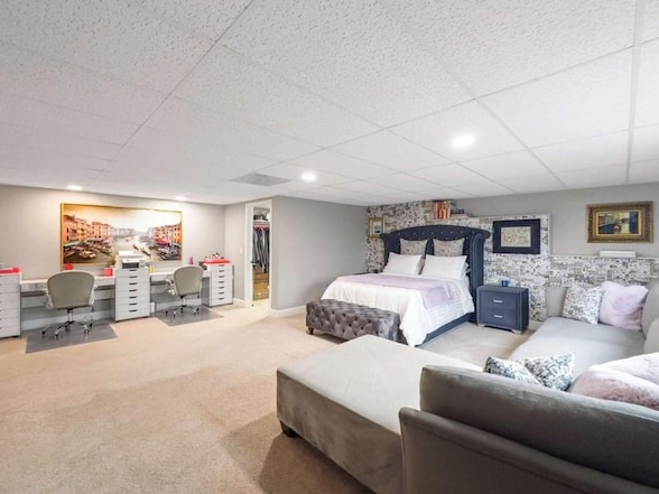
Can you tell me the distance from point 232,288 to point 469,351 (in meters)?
4.74

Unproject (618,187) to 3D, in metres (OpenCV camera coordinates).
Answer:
(3.92, -0.80, 4.03)

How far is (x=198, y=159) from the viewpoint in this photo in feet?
9.47

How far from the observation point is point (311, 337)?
4111mm

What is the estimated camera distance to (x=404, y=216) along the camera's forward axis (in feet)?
20.3

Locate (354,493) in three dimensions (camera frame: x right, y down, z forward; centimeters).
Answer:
(14, 134, 156)

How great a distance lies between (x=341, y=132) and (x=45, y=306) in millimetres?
5320

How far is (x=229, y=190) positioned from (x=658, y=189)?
589cm

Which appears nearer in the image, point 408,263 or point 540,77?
point 540,77

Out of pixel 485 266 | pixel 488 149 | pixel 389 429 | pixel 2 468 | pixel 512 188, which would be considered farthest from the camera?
pixel 485 266

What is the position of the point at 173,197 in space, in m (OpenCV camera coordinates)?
(-2.95, -0.92, 5.48)

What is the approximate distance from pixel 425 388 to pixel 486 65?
1465mm

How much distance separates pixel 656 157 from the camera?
8.96ft

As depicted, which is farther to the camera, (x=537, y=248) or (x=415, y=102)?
(x=537, y=248)

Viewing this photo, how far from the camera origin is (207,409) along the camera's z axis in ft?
7.59

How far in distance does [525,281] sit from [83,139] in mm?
5810

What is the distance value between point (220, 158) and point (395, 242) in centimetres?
422

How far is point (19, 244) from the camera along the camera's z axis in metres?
4.36

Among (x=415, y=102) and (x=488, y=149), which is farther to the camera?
(x=488, y=149)

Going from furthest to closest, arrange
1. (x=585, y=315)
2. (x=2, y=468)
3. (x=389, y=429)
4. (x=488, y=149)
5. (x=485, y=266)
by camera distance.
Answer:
(x=485, y=266) > (x=585, y=315) > (x=488, y=149) > (x=2, y=468) > (x=389, y=429)

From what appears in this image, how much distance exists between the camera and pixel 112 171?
3.37 metres

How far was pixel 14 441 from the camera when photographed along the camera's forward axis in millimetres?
1890

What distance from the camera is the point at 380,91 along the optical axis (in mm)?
1591
